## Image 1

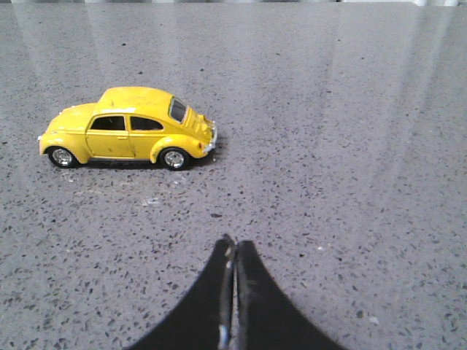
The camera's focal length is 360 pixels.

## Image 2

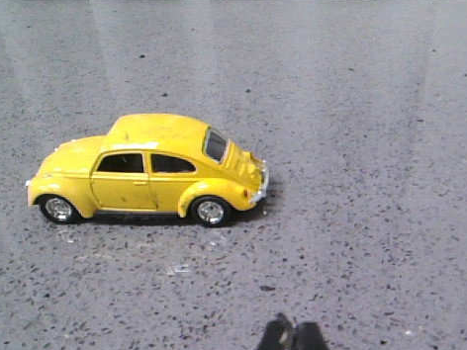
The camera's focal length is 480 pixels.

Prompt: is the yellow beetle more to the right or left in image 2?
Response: left

